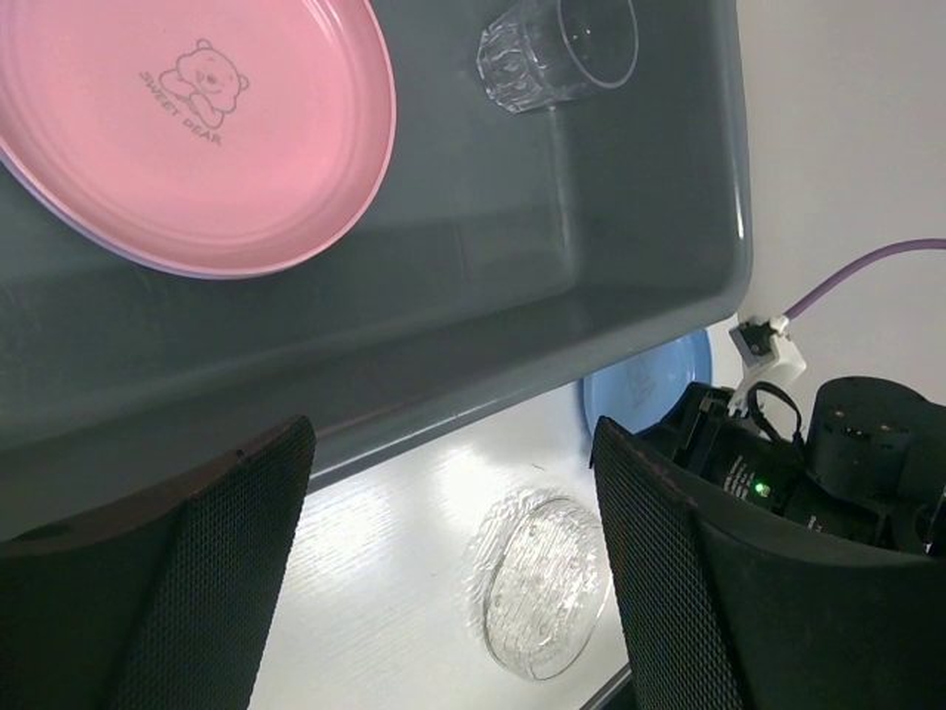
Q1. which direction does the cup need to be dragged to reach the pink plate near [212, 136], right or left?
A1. left

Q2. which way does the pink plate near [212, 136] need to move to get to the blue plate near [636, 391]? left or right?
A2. right

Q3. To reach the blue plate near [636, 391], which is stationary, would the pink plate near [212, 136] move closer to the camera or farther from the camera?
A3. farther

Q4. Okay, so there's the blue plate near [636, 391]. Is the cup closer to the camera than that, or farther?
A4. closer

